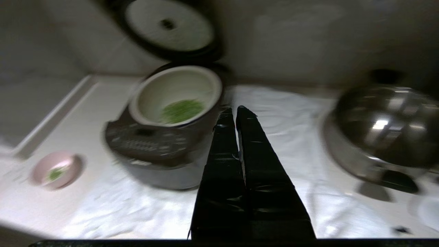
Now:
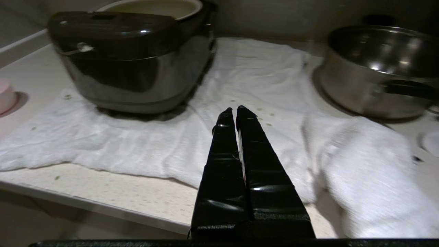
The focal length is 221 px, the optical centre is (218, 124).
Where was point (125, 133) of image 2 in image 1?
[167, 205]
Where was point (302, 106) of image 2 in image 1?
[310, 170]
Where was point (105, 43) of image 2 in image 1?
[150, 160]
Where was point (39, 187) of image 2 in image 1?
out of view
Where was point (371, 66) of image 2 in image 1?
[377, 123]
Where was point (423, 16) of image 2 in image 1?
[432, 68]
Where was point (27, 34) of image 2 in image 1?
[70, 91]
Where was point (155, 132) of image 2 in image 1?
[190, 203]
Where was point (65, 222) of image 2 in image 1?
out of view
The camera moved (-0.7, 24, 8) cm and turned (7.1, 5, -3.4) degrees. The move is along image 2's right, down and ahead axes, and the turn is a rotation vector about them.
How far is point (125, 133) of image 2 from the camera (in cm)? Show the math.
Match in image 1: (167, 205)
Lens distortion: small
Corrected for the turn = (167, 205) rotated by (-7.1, -5, 3.4) degrees = (137, 236)
Disparity in y = 236 - 133 = 103 px
Pixels from centre = 236 - 124 = 112 px
Depth = (focal length * move down - pixels from centre * move ahead) / disparity = (221 * 24 - 112 * 8) / 103 = (5304 - 896) / 103 = 4408 / 103 = 42.8 cm
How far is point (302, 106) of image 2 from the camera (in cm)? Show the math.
Match in image 1: (310, 170)
Lens distortion: small
Corrected for the turn = (310, 170) rotated by (-7.1, -5, 3.4) degrees = (287, 202)
Disparity in y = 202 - 106 = 96 px
Pixels from centre = 202 - 124 = 78 px
Depth = (focal length * move down - pixels from centre * move ahead) / disparity = (221 * 24 - 78 * 8) / 96 = (5304 - 624) / 96 = 4680 / 96 = 48.8 cm
